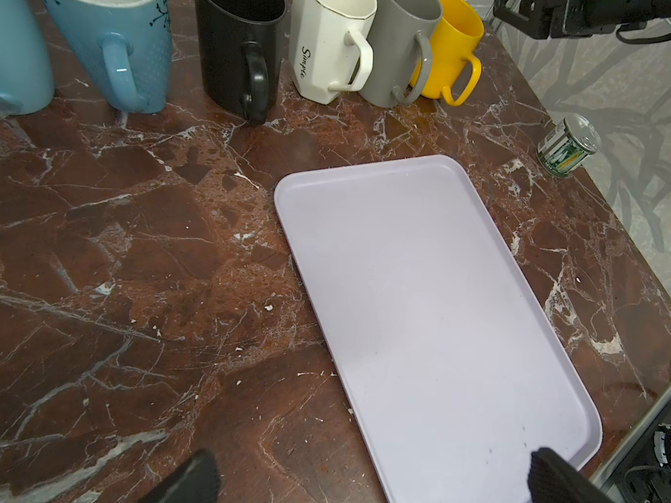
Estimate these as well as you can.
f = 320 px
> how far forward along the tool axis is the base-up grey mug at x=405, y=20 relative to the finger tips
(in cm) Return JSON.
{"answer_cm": 37.8}
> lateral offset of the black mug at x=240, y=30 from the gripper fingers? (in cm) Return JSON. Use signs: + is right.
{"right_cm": -11.4}
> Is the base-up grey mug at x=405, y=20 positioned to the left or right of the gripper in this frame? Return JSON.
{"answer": "right"}
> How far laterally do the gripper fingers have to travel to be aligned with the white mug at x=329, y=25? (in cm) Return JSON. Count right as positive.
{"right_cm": -3.9}
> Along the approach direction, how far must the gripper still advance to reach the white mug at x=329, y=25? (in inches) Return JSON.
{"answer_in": 13.0}
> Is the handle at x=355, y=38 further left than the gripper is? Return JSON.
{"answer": true}
